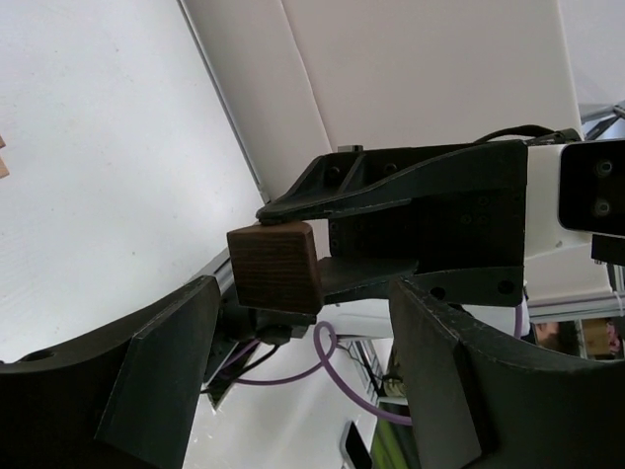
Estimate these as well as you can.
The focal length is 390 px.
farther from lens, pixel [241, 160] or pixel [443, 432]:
pixel [241, 160]
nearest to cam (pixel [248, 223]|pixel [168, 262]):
pixel [168, 262]
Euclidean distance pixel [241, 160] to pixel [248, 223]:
12.0 cm
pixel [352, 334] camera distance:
51.3 cm
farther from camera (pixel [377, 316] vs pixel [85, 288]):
pixel [377, 316]
